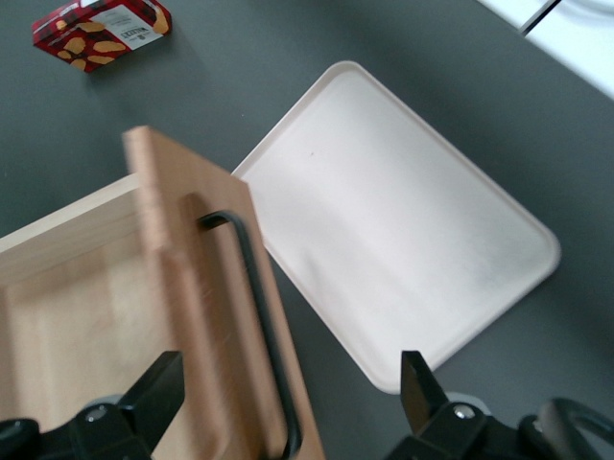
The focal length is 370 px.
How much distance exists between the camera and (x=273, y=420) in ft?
0.67

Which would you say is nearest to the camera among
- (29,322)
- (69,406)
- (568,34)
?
(69,406)

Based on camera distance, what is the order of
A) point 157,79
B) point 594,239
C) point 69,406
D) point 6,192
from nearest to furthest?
point 69,406, point 594,239, point 157,79, point 6,192

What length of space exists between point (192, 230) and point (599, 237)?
0.43 meters

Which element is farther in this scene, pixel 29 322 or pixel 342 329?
pixel 342 329

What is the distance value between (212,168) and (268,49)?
1.287ft

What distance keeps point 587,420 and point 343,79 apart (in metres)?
0.52

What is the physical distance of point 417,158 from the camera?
483 mm

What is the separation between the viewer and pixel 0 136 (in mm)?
781

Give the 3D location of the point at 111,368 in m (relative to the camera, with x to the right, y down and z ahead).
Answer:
(-0.172, 0.119, 0.315)

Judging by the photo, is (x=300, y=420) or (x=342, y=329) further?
(x=342, y=329)

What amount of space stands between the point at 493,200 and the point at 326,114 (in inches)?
10.01

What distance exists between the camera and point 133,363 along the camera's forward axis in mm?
308

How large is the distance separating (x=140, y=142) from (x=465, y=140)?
395 mm

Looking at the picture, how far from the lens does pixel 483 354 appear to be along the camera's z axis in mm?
430

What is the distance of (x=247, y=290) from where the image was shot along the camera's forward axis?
9.20 inches

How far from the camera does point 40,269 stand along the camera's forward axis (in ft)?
1.16

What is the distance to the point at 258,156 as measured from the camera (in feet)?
1.84

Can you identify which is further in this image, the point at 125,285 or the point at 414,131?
the point at 414,131

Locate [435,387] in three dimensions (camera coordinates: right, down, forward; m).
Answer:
(0.037, 0.047, 0.110)

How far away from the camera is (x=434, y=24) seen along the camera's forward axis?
497 millimetres

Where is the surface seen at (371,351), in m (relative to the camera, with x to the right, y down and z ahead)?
(0.077, 0.155, 0.473)

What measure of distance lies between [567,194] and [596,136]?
7.3cm
